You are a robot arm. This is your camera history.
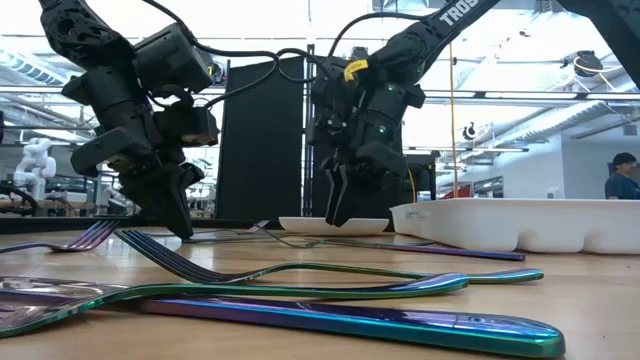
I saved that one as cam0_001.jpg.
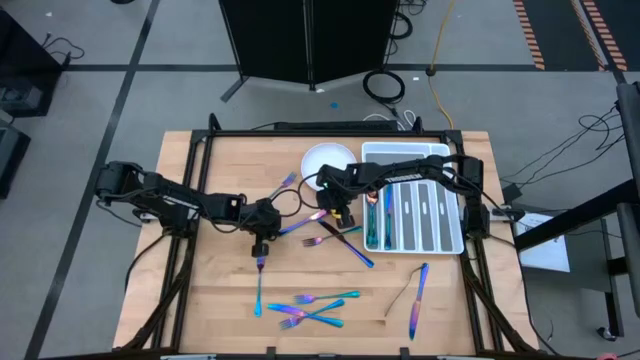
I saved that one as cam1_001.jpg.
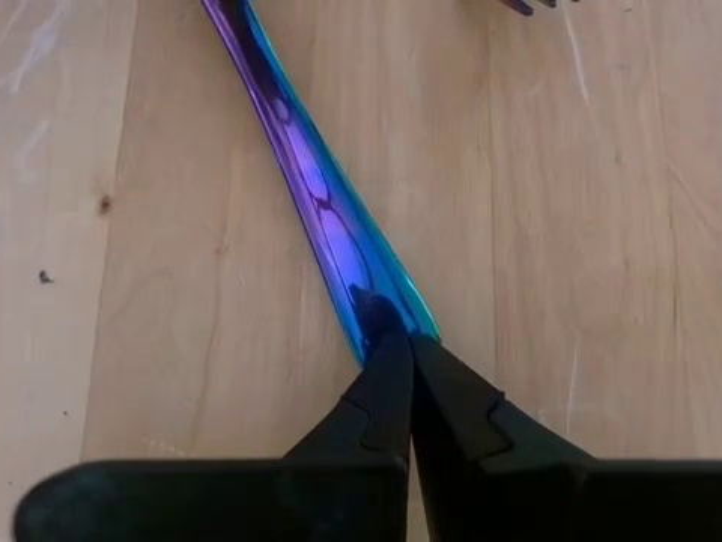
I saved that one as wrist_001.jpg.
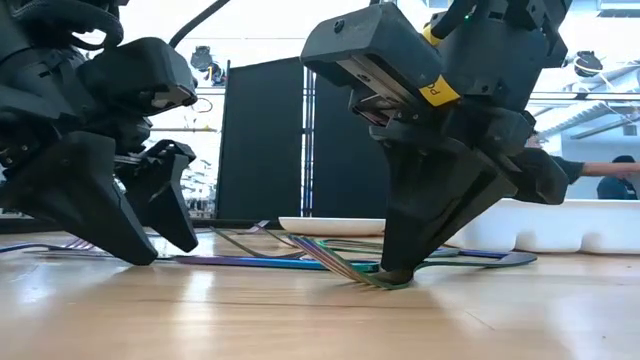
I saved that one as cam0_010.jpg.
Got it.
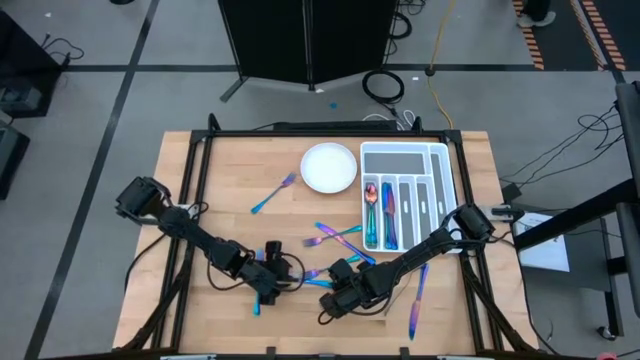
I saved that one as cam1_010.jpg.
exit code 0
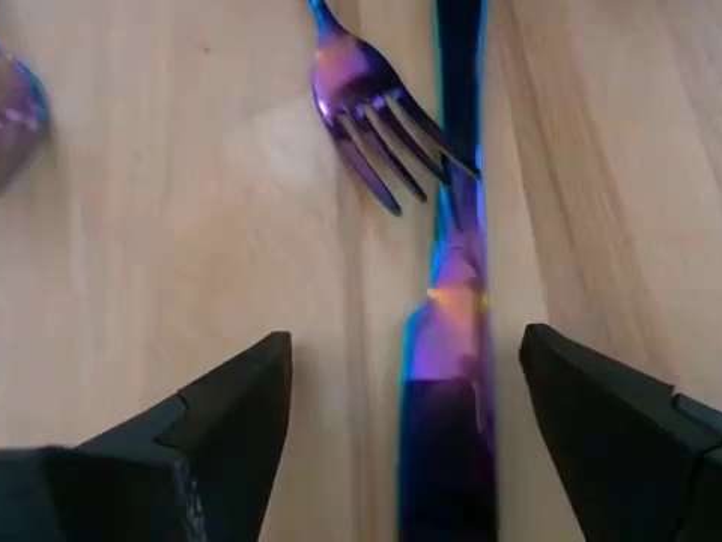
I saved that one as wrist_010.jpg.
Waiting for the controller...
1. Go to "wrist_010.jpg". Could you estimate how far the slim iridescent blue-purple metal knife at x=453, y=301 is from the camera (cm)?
It's about 10.9 cm away.
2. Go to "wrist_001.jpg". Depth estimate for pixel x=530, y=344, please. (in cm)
It's about 9.7 cm away.
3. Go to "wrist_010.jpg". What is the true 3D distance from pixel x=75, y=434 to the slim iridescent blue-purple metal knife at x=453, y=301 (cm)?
9.3 cm
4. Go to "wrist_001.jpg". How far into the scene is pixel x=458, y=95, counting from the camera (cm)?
10.2 cm, roughly.
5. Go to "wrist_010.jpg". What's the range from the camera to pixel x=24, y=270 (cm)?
Roughly 12.4 cm.
